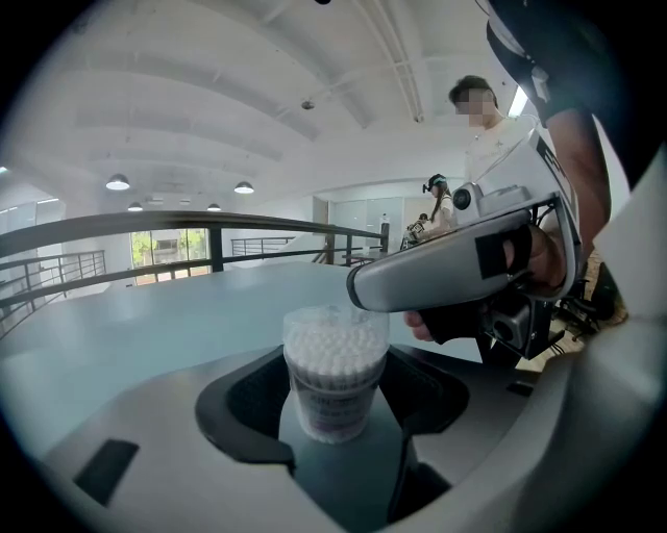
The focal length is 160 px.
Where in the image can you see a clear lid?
[336,319]

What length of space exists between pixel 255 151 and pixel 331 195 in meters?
2.807

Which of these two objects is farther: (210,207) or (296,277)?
(210,207)

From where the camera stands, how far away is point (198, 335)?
0.615 ft

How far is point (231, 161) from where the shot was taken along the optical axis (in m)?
4.044

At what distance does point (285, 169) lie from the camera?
178.17 inches

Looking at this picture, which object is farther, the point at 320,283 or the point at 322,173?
the point at 322,173

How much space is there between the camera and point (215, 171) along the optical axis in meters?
4.140

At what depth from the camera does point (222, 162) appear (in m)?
3.954

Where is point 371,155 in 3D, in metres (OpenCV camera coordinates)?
(0.871, -2.583, 3.225)

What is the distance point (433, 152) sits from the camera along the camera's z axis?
8.344ft

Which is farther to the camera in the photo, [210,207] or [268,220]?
[210,207]

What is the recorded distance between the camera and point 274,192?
190.66 inches

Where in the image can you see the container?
[334, 387]

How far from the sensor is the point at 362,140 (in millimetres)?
3242

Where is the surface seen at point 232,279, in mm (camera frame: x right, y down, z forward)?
(-364, 53, 507)

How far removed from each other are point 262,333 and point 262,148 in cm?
552.1

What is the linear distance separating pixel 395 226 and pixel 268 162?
15.842ft

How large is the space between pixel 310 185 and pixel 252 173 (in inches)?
104.27
